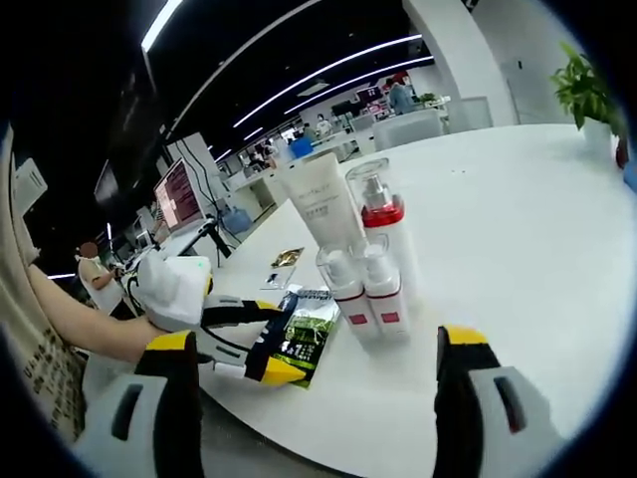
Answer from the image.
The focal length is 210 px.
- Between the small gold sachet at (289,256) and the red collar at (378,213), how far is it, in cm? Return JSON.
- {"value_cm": 32.2}
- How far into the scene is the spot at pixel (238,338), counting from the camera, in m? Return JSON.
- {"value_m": 0.299}
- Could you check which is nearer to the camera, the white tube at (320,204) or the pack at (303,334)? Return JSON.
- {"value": "white tube"}
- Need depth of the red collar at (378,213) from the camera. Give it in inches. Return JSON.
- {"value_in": 6.6}
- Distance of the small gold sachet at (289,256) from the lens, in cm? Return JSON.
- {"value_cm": 46.2}
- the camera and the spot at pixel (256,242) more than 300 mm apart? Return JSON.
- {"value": true}
